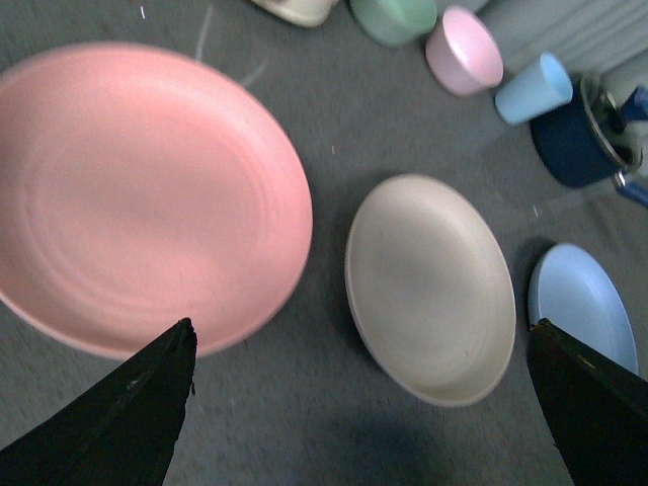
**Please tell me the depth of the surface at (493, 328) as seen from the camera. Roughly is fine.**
about 41 cm

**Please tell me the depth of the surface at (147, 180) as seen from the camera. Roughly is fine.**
about 29 cm

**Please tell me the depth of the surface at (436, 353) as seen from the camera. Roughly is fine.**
about 37 cm

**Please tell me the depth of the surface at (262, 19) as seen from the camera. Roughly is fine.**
about 41 cm

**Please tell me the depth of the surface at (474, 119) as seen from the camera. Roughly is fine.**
about 56 cm

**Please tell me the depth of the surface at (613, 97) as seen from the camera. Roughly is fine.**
about 64 cm

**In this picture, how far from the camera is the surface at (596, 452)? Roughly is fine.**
about 8 cm

